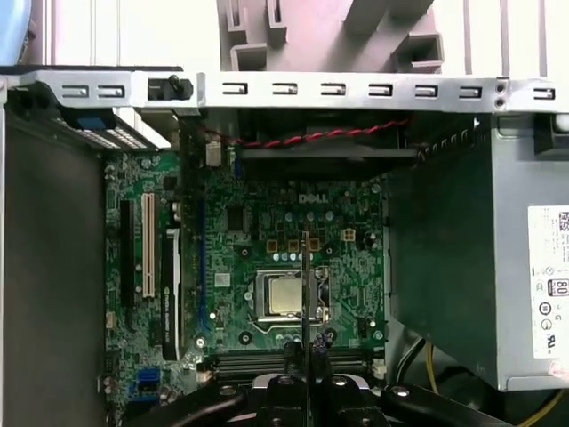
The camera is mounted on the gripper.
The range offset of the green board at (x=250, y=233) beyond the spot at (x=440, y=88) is 6 in.
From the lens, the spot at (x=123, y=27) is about 13 in away.
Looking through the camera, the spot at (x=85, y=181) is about 11 in away.
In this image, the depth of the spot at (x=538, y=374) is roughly 7 in.
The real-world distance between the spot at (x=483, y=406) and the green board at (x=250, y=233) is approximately 11 in.
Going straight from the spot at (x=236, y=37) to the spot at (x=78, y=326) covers 11 in.
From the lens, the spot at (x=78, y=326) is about 10 in away.
